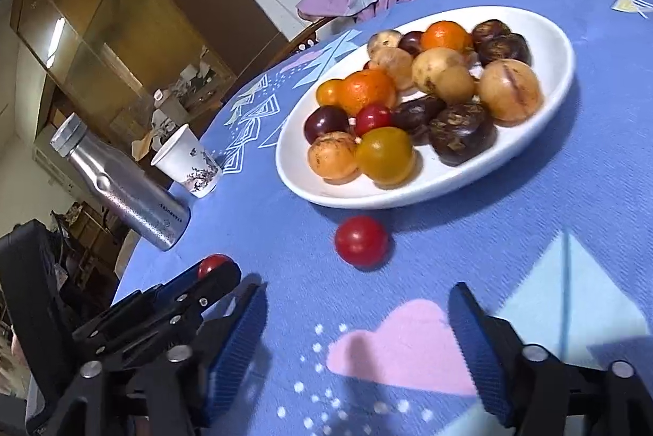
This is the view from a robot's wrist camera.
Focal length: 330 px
Q: Sharing only one half of the picture, right or left, which half would mostly leave out the white oval plate at [553, 54]?
(1) right (2) left
A: (2)
Q: If you read the image row by row starting at the bottom edge, which of the tomato at [361, 241] or the orange at [364, 87] comes up first?
(1) the tomato (2) the orange
A: (1)
